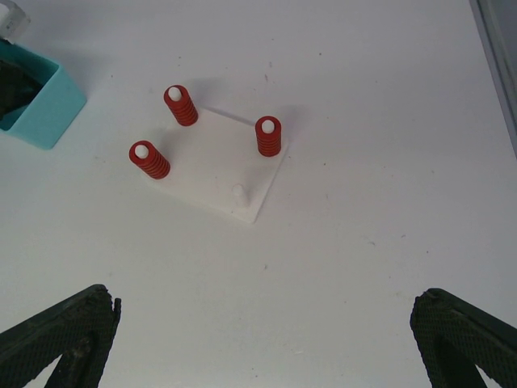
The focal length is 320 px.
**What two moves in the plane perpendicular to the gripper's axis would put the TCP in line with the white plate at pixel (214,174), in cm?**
Left 6.0 cm; down 8.6 cm.

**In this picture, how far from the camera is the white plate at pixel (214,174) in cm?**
41.2 cm.

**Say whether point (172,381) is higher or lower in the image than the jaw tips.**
Lower.

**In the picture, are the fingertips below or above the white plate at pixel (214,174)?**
Below.

